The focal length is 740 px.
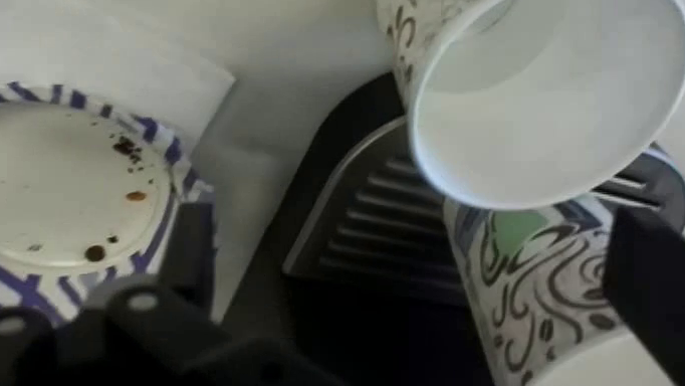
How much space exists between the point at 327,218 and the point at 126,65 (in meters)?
0.123

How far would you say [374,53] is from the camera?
0.345 metres

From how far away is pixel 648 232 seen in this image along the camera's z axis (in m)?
0.150

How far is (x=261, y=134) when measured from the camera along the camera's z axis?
36.1 cm

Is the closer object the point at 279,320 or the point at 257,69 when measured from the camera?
the point at 257,69

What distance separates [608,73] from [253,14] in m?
0.146

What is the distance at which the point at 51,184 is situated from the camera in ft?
1.121

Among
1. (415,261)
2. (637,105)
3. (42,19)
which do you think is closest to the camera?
(637,105)

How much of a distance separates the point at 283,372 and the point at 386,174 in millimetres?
266

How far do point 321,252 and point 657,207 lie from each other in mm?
182

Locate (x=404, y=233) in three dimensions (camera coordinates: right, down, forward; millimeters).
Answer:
(31, 21, 385)

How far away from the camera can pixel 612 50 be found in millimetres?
256

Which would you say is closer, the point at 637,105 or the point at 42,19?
the point at 637,105

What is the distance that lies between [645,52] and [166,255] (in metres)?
0.180

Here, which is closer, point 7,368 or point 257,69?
point 7,368

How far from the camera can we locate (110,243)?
367 mm

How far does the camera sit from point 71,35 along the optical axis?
0.302m

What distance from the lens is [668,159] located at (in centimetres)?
39.8

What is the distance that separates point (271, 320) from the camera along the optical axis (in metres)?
0.394

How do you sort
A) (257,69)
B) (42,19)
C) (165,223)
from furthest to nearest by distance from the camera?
(165,223) > (257,69) > (42,19)

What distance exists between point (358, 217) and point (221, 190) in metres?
0.072

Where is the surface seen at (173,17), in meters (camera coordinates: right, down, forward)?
(-0.073, -0.076, 0.309)

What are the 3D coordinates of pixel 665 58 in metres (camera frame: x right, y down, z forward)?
(0.099, -0.042, 0.237)
